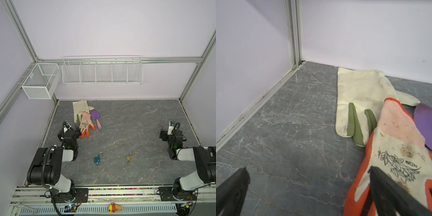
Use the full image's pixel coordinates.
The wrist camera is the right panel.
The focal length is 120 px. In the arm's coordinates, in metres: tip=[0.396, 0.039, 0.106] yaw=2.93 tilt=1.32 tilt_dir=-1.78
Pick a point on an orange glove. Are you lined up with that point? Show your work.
Orange glove: at (402, 155)
Going straight down, the gripper lands at: (307, 208)
Gap right in the image ~ 0.142 m
Gap up in the image ~ 0.051 m
Image right, in the arm's axes = (cos(yaw), sin(yaw)) = (cos(2.93), sin(2.93)) = (-0.978, 0.210)
Image up, in the arm's axes = (-sin(yaw), cos(yaw)) = (-0.210, -0.978)
Move = gap right * image right + gap up * image up = 0.142 * (-0.978, 0.210) + 0.051 * (-0.210, -0.978) = (-0.150, -0.020) m
Target = tip + move = (0.396, 0.039) + (-0.150, -0.020) = (0.246, 0.019) m
Length of the move = sqrt((-0.150)**2 + (-0.020)**2) = 0.151 m
Lined up (within 0.02 m)? 0.151 >= 0.02, so no
